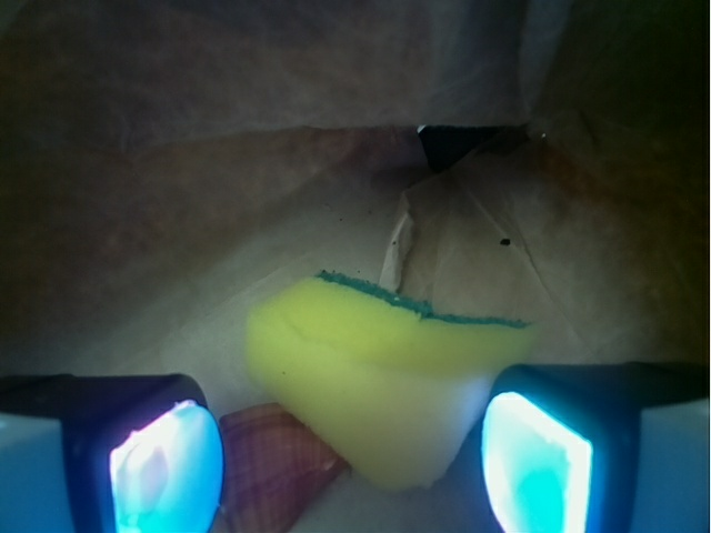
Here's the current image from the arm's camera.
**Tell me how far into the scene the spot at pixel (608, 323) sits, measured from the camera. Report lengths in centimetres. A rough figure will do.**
11cm

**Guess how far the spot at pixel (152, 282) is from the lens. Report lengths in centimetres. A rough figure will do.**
12cm

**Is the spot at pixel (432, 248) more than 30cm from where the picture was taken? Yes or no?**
No

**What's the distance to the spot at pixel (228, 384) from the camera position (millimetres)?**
112mm

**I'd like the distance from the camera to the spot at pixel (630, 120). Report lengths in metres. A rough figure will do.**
0.07m

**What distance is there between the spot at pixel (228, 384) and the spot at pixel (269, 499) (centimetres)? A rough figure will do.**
4cm

